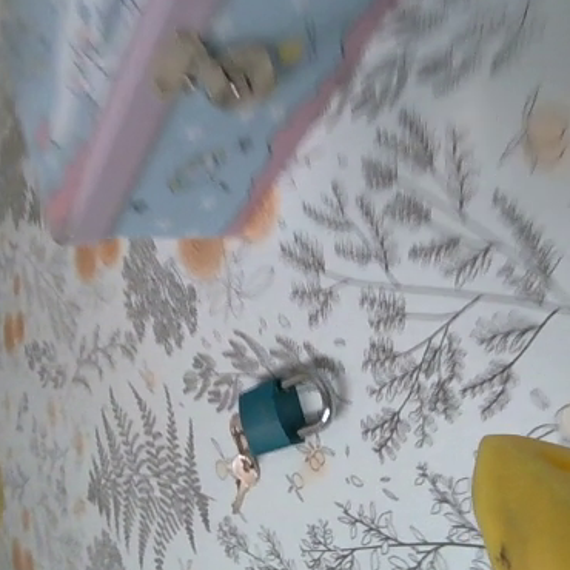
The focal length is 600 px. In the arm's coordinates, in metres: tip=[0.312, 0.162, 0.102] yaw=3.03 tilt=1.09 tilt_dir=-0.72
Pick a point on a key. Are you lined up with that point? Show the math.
Key: at (244, 466)
Where the gripper would land, going straight down: (553, 401)
Error right in the picture ≈ -0.129 m
Error up in the picture ≈ -0.044 m
Picture right, in the arm's axes = (cos(yaw), sin(yaw)) = (cos(3.03), sin(3.03)) = (-0.994, 0.111)
Picture up, in the arm's axes = (-sin(yaw), cos(yaw)) = (-0.111, -0.994)
Move = error right · picture right + error up · picture up = -0.129 · (-0.994, 0.111) + (-0.044) · (-0.111, -0.994) = (0.133, 0.029) m
Target = tip + move = (0.312, 0.162) + (0.133, 0.029) = (0.445, 0.191) m
Distance to move = √(0.133² + 0.029²) = 0.136 m
Lined up (within 0.02 m)? 0.136 ≥ 0.02, so no
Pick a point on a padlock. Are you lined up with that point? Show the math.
Padlock: at (274, 422)
Where the gripper would land, going straight down: (553, 401)
Error right in the picture ≈ -0.094 m
Error up in the picture ≈ -0.019 m
Picture right, in the arm's axes = (cos(yaw), sin(yaw)) = (cos(3.03), sin(3.03)) = (-0.994, 0.111)
Picture up, in the arm's axes = (-sin(yaw), cos(yaw)) = (-0.111, -0.994)
Move = error right · picture right + error up · picture up = -0.094 · (-0.994, 0.111) + (-0.019) · (-0.111, -0.994) = (0.096, 0.008) m
Target = tip + move = (0.312, 0.162) + (0.096, 0.008) = (0.408, 0.170) m
Distance to move = √(0.096² + 0.008²) = 0.096 m
Lined up (within 0.02 m)? 0.096 ≥ 0.02, so no
